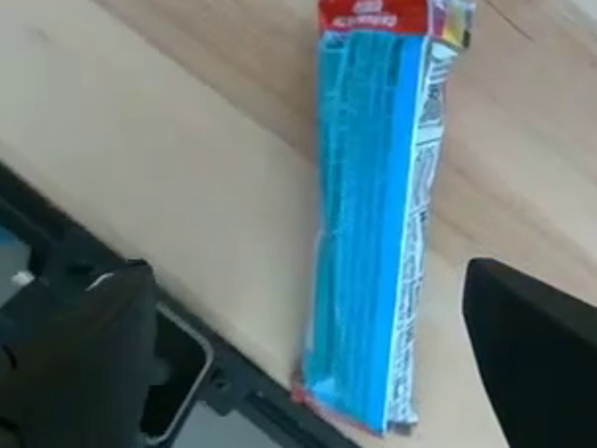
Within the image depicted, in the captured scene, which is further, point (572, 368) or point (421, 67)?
point (421, 67)

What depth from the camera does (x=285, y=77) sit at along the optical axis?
0.17 meters

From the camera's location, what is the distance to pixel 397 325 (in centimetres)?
17.4

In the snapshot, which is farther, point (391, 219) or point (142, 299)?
point (391, 219)

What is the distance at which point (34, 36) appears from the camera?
0.18 meters

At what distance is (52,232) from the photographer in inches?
8.18

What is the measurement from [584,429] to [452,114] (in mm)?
104

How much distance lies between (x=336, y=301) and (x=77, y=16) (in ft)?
0.36

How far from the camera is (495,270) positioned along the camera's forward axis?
0.337 feet

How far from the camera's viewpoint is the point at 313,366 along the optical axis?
0.19 metres

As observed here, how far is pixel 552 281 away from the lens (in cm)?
18.2

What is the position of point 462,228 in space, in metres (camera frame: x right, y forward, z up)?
(0.045, 0.181, -0.001)

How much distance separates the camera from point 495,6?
0.16m

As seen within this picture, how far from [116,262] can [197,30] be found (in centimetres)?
7.9

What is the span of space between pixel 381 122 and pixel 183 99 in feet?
0.21

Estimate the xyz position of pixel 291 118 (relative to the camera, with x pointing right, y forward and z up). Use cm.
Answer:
(-0.2, 17.8, 2.9)

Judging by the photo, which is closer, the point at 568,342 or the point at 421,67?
the point at 568,342
